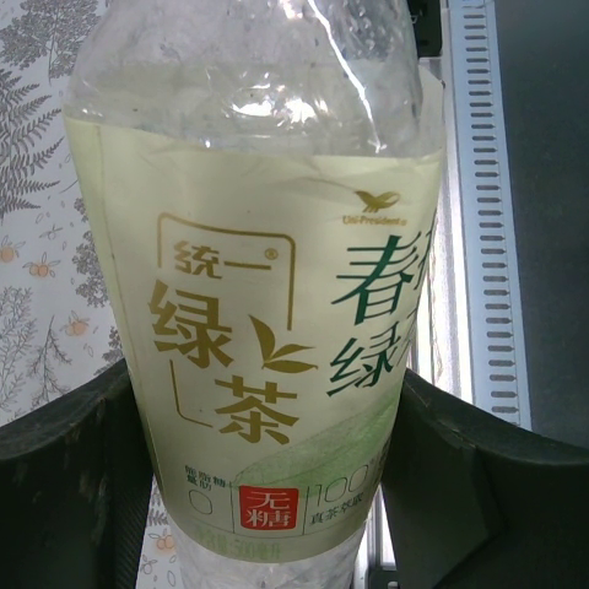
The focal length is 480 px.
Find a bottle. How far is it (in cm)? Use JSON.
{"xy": [255, 140], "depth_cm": 6.0}
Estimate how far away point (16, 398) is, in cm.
38.3
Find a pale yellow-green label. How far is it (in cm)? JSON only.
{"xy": [263, 275], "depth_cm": 6.7}
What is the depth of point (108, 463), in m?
0.097
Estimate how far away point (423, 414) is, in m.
0.090
